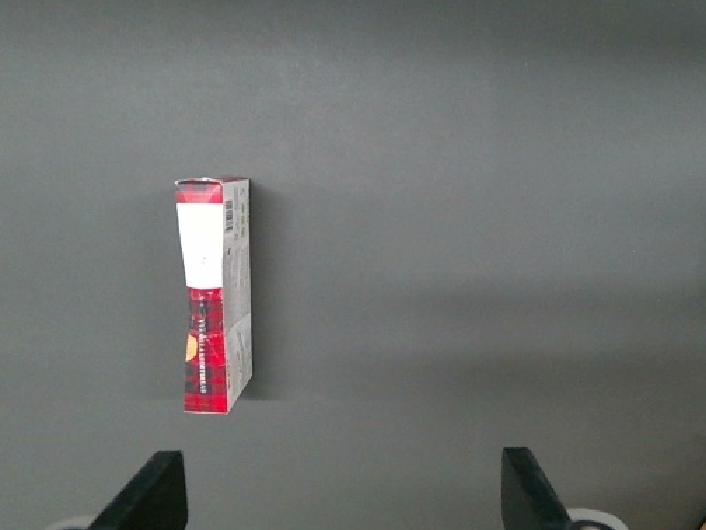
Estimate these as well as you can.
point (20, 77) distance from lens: 52.1 cm
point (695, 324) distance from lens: 53.7 cm
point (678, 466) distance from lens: 56.3 cm
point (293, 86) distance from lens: 51.3 cm
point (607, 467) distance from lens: 56.7 cm
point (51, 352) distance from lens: 56.5 cm
